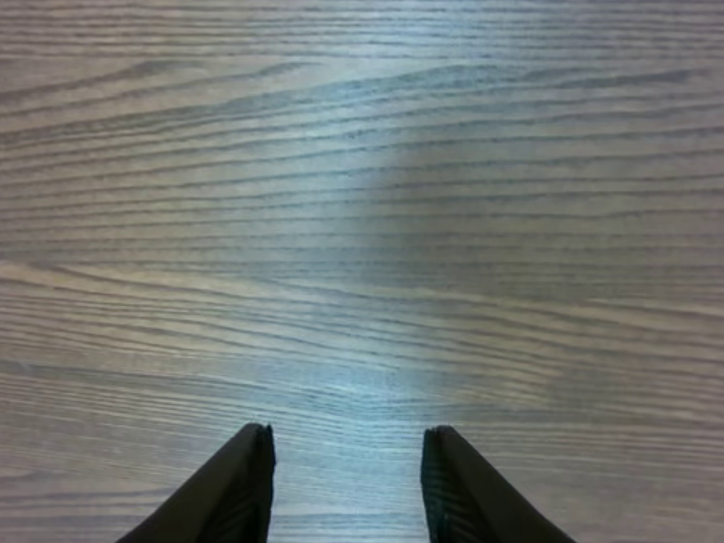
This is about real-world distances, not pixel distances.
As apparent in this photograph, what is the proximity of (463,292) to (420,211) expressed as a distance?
2.08 inches

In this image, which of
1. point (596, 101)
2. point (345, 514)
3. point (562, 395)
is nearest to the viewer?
point (596, 101)

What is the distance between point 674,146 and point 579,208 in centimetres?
5.2

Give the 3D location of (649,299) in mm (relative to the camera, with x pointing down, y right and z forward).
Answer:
(15, 157, 275)

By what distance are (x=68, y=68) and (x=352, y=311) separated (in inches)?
8.20

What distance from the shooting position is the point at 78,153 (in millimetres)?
279

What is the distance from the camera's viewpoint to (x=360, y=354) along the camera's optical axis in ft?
0.991

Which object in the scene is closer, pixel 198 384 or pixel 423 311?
pixel 423 311

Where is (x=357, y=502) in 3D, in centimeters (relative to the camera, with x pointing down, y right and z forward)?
(15.7, -0.3, 33.7)

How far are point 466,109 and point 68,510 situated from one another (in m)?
0.397

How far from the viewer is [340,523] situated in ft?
1.130

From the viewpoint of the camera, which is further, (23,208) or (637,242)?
(23,208)

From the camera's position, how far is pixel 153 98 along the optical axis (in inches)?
10.47

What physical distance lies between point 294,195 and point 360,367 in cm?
11.2

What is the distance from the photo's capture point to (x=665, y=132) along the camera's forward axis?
9.77 inches

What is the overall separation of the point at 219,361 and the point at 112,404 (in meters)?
0.088

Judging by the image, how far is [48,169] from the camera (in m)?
0.284

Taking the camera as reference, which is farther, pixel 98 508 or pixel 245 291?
pixel 98 508

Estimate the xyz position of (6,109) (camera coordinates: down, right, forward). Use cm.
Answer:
(-9.3, -20.3, 27.5)

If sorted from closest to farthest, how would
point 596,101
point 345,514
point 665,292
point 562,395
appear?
point 596,101, point 665,292, point 562,395, point 345,514

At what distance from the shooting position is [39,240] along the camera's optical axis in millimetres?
299

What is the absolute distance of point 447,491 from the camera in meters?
0.076

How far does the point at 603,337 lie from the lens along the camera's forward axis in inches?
11.20
